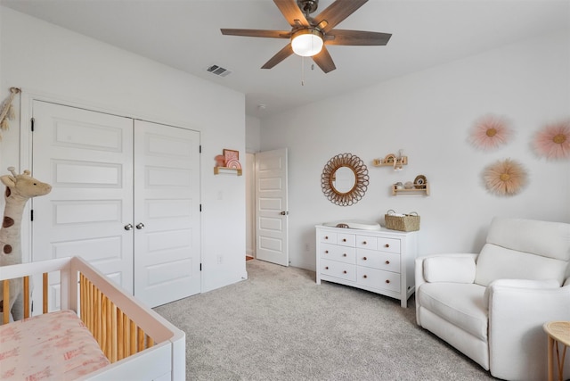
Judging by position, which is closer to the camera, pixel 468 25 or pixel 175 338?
pixel 175 338

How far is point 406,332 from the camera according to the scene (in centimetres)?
217

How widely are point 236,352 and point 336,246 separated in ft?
5.57

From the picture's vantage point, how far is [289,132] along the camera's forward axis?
426 cm

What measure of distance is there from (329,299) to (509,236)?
5.75 ft

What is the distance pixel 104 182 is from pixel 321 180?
2.65 meters

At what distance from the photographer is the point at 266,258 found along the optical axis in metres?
4.46

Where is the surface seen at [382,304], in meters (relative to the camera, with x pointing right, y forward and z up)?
(1.03, 2.72, -1.21)

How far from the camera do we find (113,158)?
244 centimetres

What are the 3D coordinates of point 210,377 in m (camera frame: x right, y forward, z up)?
(-0.48, 1.65, -1.20)

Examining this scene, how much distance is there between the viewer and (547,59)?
2262mm

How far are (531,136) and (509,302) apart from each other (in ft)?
5.35

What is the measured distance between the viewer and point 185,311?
8.45 ft

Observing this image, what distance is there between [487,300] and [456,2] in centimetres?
210

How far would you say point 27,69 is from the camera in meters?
2.01

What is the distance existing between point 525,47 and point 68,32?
4.04 metres

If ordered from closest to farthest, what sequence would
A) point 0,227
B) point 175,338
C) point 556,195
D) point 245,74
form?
1. point 175,338
2. point 0,227
3. point 556,195
4. point 245,74

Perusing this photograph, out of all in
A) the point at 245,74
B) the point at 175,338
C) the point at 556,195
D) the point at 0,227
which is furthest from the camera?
the point at 245,74

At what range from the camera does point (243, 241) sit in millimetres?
3547

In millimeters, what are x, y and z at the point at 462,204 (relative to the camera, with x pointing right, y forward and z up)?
(1850, 2684, -148)

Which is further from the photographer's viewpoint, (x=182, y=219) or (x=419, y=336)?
(x=182, y=219)

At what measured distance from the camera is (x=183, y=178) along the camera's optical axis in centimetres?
293

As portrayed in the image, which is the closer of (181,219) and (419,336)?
(419,336)
